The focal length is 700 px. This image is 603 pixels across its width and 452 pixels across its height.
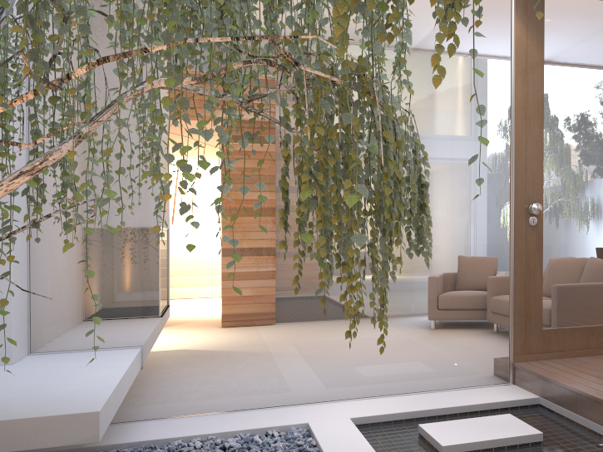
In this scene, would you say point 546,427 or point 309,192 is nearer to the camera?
point 309,192

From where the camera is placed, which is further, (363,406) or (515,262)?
(515,262)

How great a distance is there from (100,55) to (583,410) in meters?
2.66

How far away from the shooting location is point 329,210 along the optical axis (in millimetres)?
2240

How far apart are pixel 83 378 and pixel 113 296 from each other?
0.85 metres

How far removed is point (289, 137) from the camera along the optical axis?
1.62 metres

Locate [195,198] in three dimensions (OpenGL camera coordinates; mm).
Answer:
(-539, 144, -4016)

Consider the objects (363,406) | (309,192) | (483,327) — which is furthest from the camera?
(483,327)

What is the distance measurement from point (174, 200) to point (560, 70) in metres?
2.43

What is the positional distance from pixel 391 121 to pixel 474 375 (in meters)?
2.91

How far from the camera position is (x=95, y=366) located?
11.4 ft

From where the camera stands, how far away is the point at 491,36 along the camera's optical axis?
422cm

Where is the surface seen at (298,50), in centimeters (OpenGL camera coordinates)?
(-1, 39, -165)

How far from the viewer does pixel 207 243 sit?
13.2ft

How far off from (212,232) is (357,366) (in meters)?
1.10

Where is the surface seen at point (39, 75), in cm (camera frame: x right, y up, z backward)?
(-42, 25, -132)

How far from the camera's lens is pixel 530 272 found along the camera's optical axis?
422 cm

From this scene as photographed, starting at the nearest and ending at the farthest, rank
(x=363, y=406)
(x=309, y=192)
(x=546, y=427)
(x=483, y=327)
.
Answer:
1. (x=309, y=192)
2. (x=546, y=427)
3. (x=363, y=406)
4. (x=483, y=327)

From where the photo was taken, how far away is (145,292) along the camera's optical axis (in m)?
3.98

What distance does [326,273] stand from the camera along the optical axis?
1.58 metres

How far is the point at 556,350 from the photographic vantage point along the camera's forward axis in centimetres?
423

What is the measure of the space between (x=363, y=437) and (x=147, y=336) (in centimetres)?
132

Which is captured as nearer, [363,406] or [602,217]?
[363,406]
